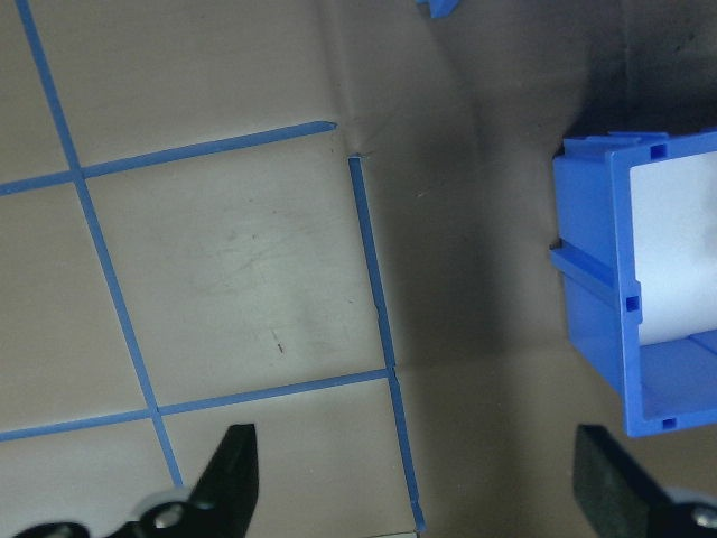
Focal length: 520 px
Operator: ok so point x=559, y=83 and point x=519, y=387, which one is further away from the camera in this shot
Robot: Point x=519, y=387.
Operator: what depth is point x=118, y=226 at
Robot: 465 millimeters.
Operator: So how far away from us is point x=261, y=520 in this picture?
Robot: 552 millimeters.
